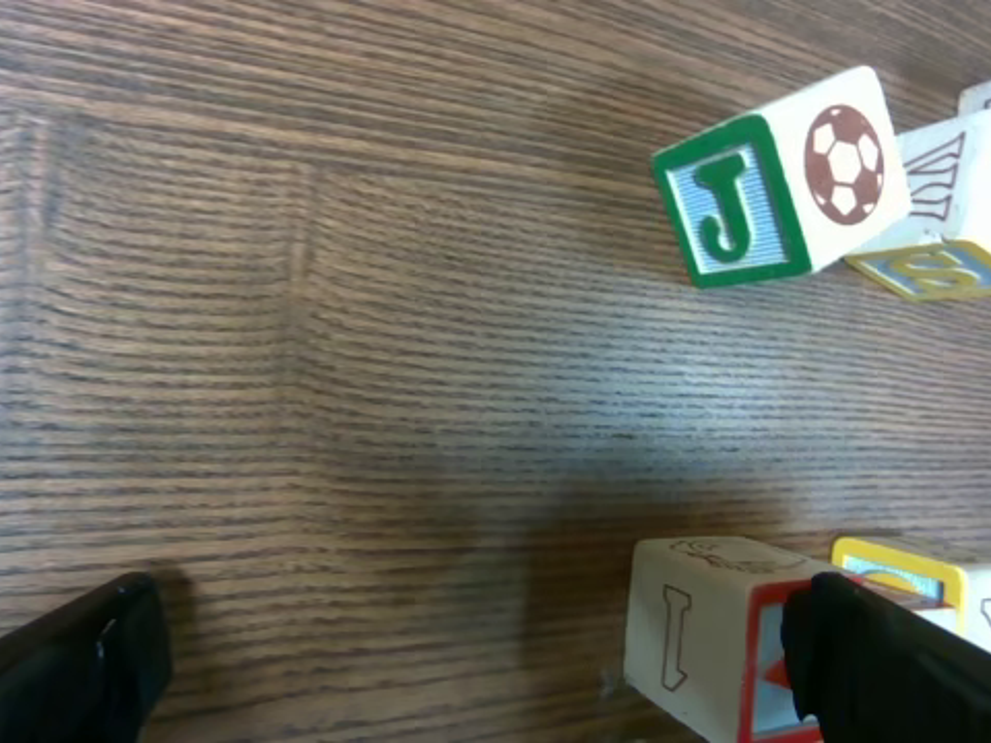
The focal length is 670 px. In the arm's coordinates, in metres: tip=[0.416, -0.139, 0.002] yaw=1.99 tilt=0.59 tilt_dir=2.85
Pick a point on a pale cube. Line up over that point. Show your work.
Pale cube: pixel (967, 207)
Spot straight below the gripper: (424, 563)
Gap right in the picture ~ 0.107 m
Gap up in the picture ~ 0.069 m
Picture right, in the arm's axes = (cos(yaw), sin(yaw)) = (cos(1.99), sin(1.99)) = (-0.407, 0.913)
Picture up, in the arm's axes = (-sin(yaw), cos(yaw)) = (-0.913, -0.407)
Move = gap right * picture right + gap up * picture up = 0.107 * (-0.407, 0.913) + 0.069 * (-0.913, -0.407) = (-0.107, 0.070) m
New position = tip + move = (0.416, -0.139) + (-0.107, 0.070) = (0.309, -0.069) m
Distance to move = sqrt((-0.107)**2 + 0.070**2) = 0.128 m
Lined up already (within 0.02 m)? 0.128 >= 0.02, so no
